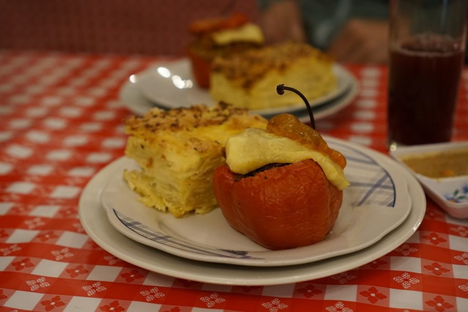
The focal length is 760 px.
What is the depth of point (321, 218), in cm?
57.3
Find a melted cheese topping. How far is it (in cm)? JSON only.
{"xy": [276, 151], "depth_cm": 57.4}
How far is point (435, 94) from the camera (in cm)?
75.7
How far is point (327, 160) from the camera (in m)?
0.57
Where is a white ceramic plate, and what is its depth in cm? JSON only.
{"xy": [230, 271], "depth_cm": 55.0}
